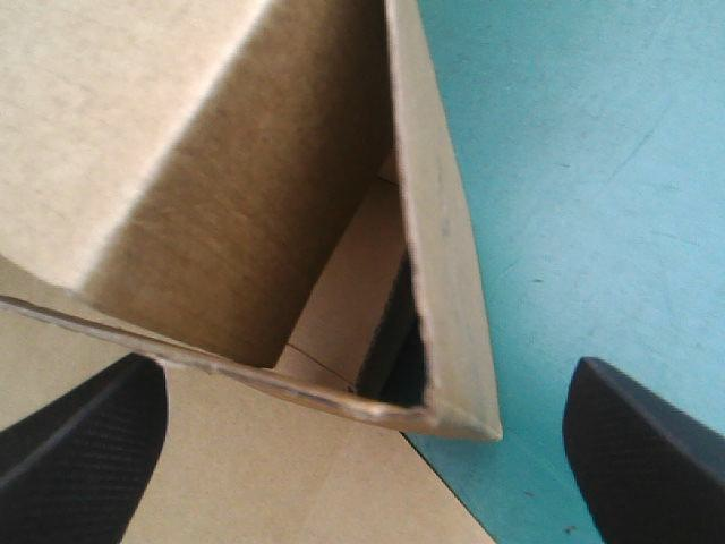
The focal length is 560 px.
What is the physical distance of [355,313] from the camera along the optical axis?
27.5 centimetres

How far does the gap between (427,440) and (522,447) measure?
41 millimetres

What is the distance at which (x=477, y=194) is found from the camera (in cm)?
27.1

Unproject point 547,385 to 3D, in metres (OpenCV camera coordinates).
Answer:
(0.081, 0.061, 0.243)

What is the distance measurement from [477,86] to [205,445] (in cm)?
22.6

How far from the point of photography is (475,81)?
11.18 inches

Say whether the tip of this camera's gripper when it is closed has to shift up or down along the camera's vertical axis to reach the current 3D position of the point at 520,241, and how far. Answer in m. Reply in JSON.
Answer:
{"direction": "up", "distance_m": 0.034}

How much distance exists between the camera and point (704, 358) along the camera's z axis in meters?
0.228

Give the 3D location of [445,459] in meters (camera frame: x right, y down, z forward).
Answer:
(0.038, 0.094, 0.248)

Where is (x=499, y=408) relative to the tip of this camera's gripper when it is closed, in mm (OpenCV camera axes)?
(59, 39, 123)

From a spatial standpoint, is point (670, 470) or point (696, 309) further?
point (696, 309)

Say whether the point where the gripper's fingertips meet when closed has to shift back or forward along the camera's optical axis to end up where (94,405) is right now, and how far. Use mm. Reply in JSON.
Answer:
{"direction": "back", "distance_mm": 29}

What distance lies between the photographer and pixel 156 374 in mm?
116

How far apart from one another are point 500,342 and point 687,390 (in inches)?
2.93

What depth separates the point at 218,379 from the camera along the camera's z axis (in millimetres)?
288

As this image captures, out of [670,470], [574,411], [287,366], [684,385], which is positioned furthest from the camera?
[287,366]

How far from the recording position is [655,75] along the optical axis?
0.258 m

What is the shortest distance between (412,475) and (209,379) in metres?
0.114

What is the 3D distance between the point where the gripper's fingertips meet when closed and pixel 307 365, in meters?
0.157

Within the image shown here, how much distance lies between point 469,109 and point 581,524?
0.192 m

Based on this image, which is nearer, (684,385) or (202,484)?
(684,385)

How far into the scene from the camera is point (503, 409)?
0.246 meters

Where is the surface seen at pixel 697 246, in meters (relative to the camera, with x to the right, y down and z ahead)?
(0.142, 0.000, 0.238)

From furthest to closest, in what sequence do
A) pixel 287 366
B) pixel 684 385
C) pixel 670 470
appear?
pixel 287 366 > pixel 684 385 > pixel 670 470

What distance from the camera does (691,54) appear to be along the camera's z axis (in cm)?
25.6

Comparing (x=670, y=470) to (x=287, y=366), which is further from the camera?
(x=287, y=366)

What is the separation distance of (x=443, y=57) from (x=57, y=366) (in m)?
0.273
